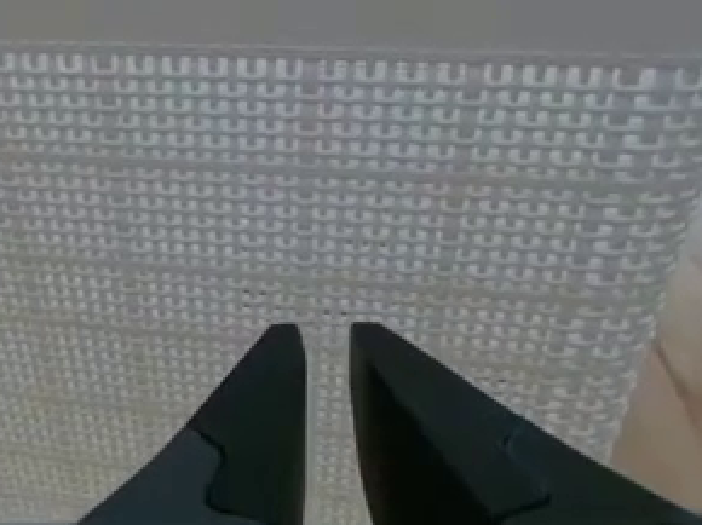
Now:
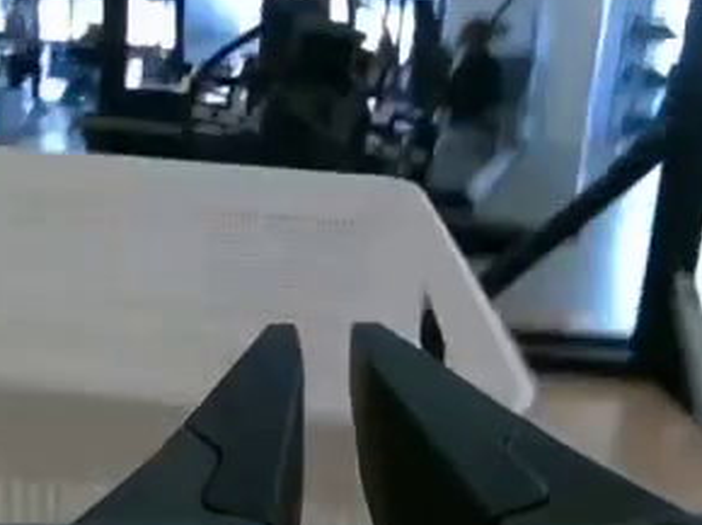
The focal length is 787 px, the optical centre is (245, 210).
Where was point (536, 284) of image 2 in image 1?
hidden
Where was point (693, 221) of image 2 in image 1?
out of view
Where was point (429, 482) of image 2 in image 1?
on the gripper
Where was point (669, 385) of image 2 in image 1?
out of view
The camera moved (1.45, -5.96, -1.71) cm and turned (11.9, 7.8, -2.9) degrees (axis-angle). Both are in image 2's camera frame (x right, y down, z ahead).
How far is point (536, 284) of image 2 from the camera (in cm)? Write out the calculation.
In image 1: hidden, so can't triangulate
Estimated depth ≈ 81.5 cm
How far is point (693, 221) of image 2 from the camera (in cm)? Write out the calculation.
In image 1: out of view, so can't triangulate
Estimated depth ≈ 65.9 cm
